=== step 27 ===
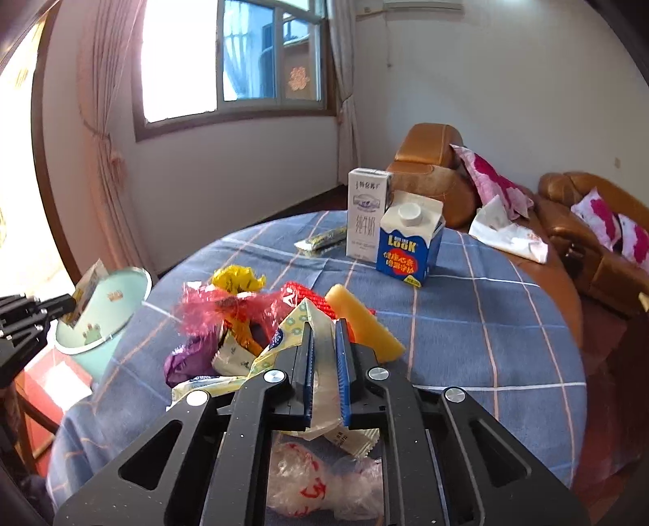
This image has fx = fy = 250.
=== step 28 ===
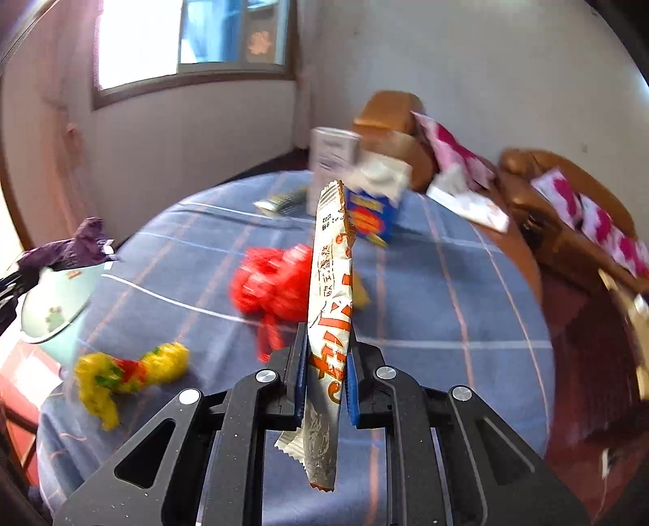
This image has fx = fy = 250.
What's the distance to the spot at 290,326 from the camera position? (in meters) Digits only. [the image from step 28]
0.219
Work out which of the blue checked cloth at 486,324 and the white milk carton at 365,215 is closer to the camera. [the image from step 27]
blue checked cloth
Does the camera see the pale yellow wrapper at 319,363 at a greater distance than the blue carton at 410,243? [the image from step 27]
No.
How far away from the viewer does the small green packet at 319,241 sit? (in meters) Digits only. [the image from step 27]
0.400
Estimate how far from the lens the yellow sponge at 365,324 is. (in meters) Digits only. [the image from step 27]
0.207
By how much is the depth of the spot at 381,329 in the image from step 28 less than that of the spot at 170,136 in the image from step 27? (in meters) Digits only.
0.804
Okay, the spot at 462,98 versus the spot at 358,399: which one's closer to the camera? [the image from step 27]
spot at 358,399
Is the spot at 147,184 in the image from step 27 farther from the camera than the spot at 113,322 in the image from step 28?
Yes.
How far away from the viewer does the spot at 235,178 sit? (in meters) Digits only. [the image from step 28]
1.818
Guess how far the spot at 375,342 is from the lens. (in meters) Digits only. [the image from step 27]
0.207
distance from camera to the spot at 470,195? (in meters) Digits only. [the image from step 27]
1.076
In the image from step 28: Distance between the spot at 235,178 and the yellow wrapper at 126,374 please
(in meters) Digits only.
1.931
